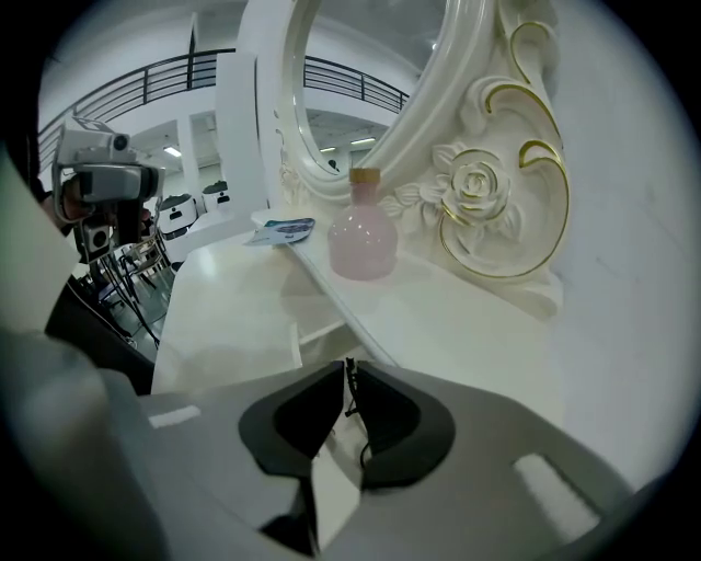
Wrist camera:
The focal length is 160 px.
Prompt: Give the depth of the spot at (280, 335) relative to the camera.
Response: about 8.6 in

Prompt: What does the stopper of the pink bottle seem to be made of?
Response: It looks like cork or wood.

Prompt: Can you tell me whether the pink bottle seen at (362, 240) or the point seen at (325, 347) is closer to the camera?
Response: the pink bottle

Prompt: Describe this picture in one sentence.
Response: A gripper reaches toward a white dressing table with an ornate mirror and a pink bottle on it, in a large room with a railed upper level.

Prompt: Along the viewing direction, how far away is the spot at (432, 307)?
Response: about 5.5 in

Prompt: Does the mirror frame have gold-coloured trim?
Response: Yes, it does.

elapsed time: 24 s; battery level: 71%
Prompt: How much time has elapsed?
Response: 24 seconds have elapsed.

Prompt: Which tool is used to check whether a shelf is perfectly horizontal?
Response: A spirit level.

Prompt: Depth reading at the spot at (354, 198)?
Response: about 5.9 in

